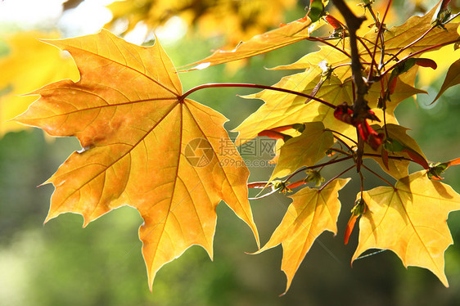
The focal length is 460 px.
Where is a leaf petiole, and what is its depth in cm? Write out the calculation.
Location: (252, 86)
Edge pixels: (178, 97), (334, 105)
Size in pixels = sqrt((334 - 178)^2 + (105 - 97)^2) = 156 px
Physical size ≈ 7.0 cm
Distance from the camera = focal length * physical size / size in pixels = 460 * 7.0 / 156 = 20.6 cm
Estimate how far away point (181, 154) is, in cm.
24.2
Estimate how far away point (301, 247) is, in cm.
24.2
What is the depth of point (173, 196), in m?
0.241
